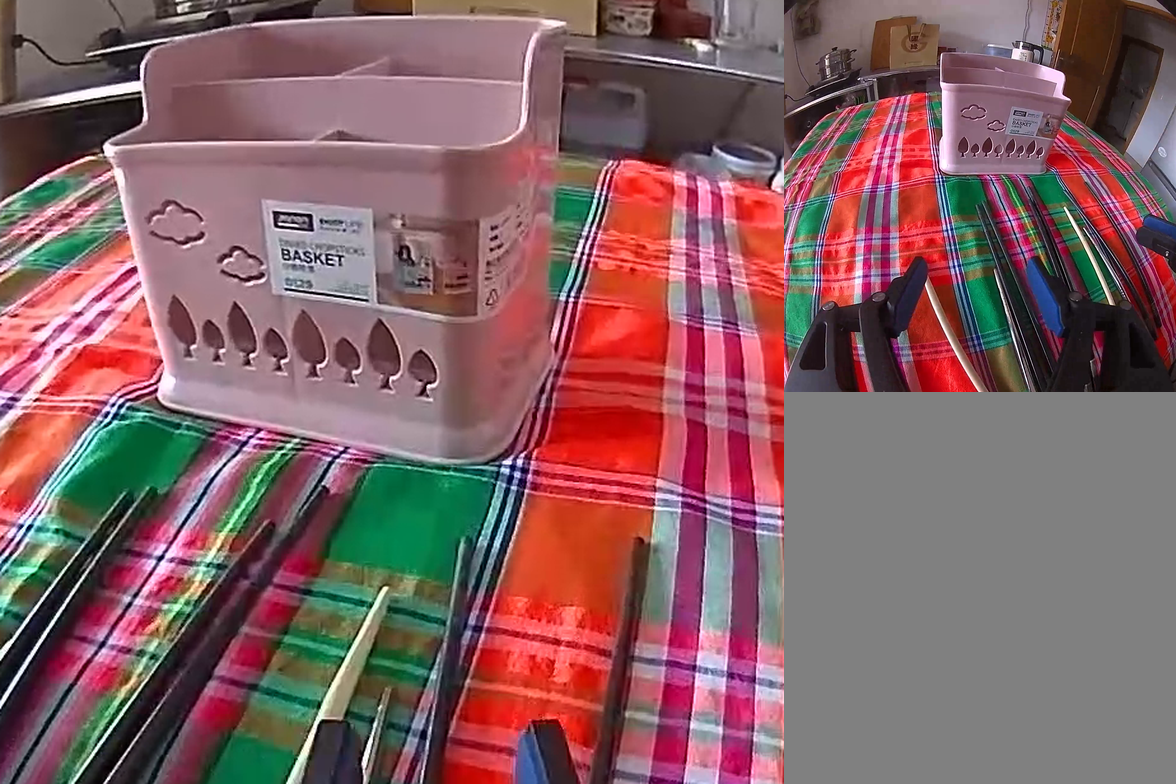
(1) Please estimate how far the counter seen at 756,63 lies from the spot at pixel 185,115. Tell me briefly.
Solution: Between the counter seen at 756,63 and the spot at pixel 185,115, the distance is 1112 mm.
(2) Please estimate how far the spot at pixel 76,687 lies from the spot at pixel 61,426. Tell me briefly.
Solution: Between the spot at pixel 76,687 and the spot at pixel 61,426, the distance is 132 mm.
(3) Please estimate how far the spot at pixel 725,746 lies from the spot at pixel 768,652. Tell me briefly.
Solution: Between the spot at pixel 725,746 and the spot at pixel 768,652, the distance is 35 mm.
